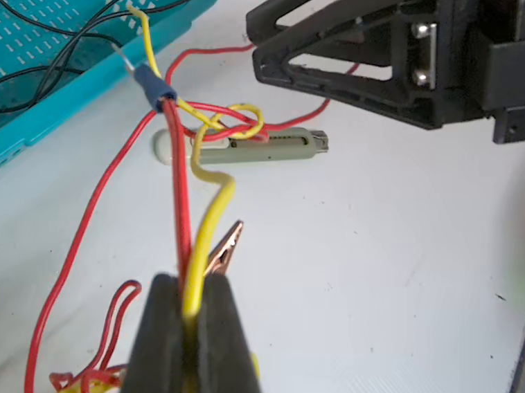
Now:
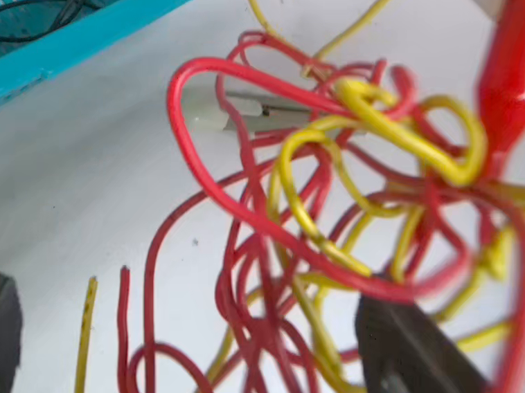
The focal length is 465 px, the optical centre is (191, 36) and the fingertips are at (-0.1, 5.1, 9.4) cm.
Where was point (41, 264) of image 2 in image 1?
[40, 301]
